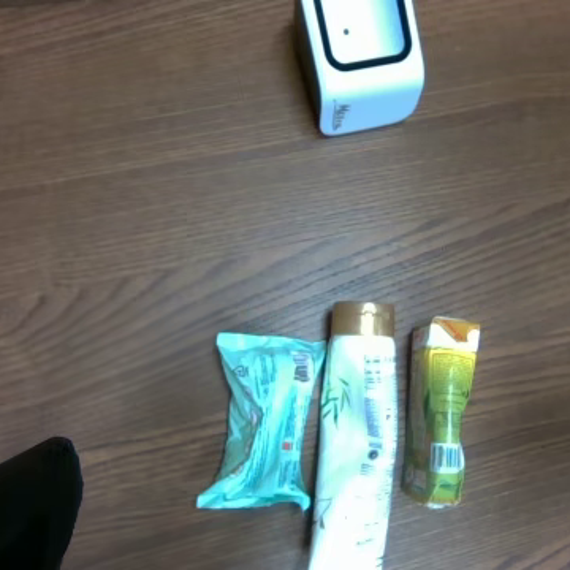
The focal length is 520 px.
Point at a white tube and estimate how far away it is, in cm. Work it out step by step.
Location: (358, 442)
Opposite edges: (320, 434), (396, 440)
Span in pixels = √((396 − 320)² + (440 − 434)²) = 76 px
Physical span ≈ 5.5 cm
Distance = focal length × physical span / span in pixels = 520 × 5.5 / 76 = 37.6 cm
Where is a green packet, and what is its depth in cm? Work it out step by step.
Location: (269, 363)
Opposite edges: (252, 506), (270, 338)
Span in pixels = √((270 − 252)² + (506 − 338)²) = 169 px
Physical span ≈ 12.1 cm
Distance = focal length × physical span / span in pixels = 520 × 12.1 / 169 = 37.2 cm
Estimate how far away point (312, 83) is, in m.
0.43
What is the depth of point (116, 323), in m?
0.40
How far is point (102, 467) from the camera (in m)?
0.38
